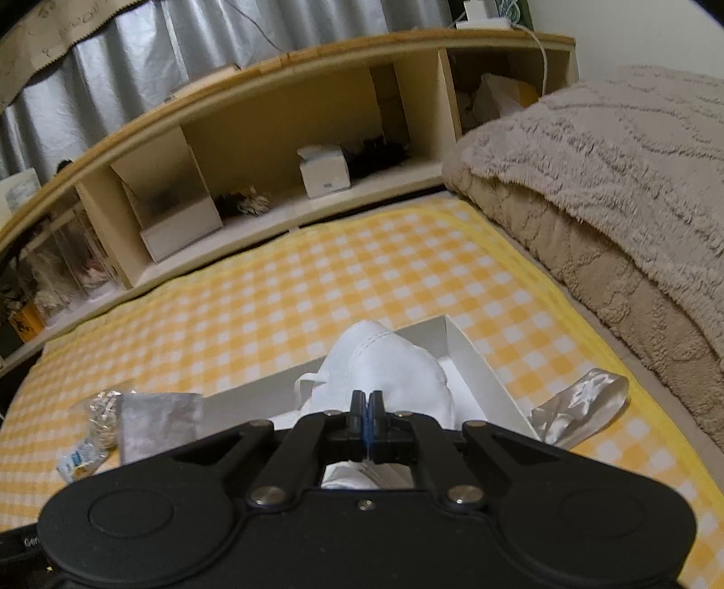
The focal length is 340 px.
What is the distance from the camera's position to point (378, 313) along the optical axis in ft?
1.263

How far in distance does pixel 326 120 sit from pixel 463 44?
1.215 feet

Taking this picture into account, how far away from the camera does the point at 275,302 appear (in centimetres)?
44.0

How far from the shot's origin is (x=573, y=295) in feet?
1.122

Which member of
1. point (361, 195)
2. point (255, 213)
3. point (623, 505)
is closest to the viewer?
point (623, 505)

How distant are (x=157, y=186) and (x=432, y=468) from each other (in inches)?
31.28

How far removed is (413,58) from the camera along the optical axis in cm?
54.6

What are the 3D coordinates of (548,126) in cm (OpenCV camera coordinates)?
(20.8, -21.8, 30.7)

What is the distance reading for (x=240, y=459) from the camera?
0.222 ft

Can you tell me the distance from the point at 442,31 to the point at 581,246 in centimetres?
44.5

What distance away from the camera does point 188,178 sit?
0.632 m

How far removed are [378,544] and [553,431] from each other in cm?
24.1

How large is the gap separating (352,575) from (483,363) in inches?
8.80

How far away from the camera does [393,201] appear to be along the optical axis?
61.0cm

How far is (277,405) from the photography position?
30.2 cm

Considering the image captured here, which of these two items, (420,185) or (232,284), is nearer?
(232,284)

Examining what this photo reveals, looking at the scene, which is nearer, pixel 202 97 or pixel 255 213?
pixel 202 97

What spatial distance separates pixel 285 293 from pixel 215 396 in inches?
7.74

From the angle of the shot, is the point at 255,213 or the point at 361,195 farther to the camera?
the point at 255,213

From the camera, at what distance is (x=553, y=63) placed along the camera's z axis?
1.735 ft

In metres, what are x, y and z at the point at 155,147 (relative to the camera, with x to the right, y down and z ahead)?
(-0.418, -0.325, 0.501)

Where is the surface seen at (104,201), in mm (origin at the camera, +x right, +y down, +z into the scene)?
(-513, -218, 474)

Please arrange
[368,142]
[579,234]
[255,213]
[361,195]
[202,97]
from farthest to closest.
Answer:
[368,142] → [255,213] → [361,195] → [202,97] → [579,234]
